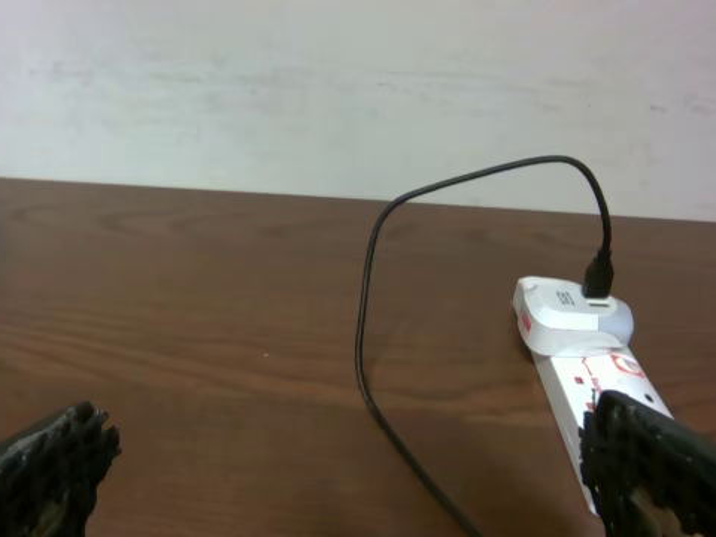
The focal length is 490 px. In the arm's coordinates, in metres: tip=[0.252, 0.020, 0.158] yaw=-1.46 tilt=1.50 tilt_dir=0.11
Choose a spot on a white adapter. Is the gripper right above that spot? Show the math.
White adapter: at (576, 328)
Spot straight below the gripper: below the picture
Error right in the picture ≈ 0.162 m
Error up in the picture ≈ 0.201 m
Picture right, in the arm's axes = (cos(yaw), sin(yaw)) = (cos(-1.46), sin(-1.46)) = (0.111, -0.994)
Picture up, in the arm's axes = (-sin(yaw), cos(yaw)) = (0.994, 0.111)
Move = error right × picture right + error up × picture up = 0.162 × (0.111, -0.994) + 0.201 × (0.994, 0.111) = (0.218, -0.139) m
Target = tip + move = (0.252, 0.020) + (0.218, -0.139) = (0.470, -0.119) m
Length of the move = √(0.218² + (-0.139)²) = 0.259 m
Lined up (within 0.02 m)? 0.259 ≥ 0.02, so no
